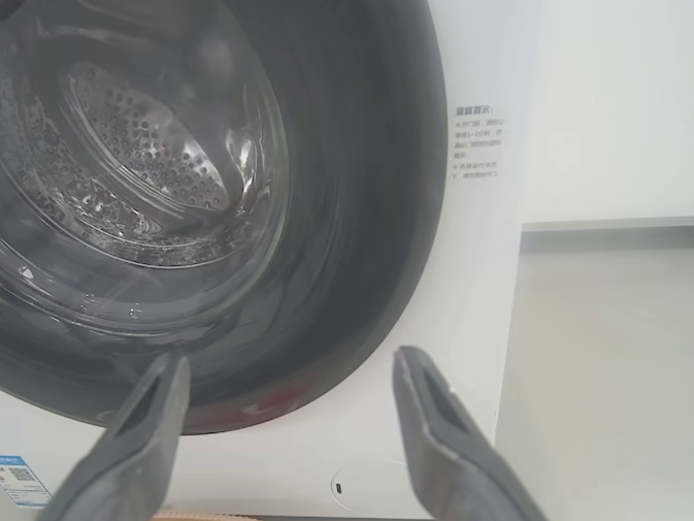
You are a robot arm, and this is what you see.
1. Say the depth of point column 524, row 100. Report lengths in inches.
about 12.5 inches
2. Distance of point column 166, row 291 from the lens, in inches?
about 17.6 inches
3. How far does the camera sit from point column 157, row 331, in inches?
about 17.1 inches
4. Depth of point column 60, row 66 from the viewer, in inches?
about 14.1 inches
5. is the camera less than 8.3 inches away from point column 54, row 327
nope
6. how far is point column 593, row 215 from point column 54, row 327 in real life
Report lengths in inches.
about 33.4 inches
7. Is point column 75, row 426 farther from the camera than point column 593, row 215?
nope
8. how far point column 157, row 331 from point column 60, row 66
Report lengths in inches.
about 8.7 inches
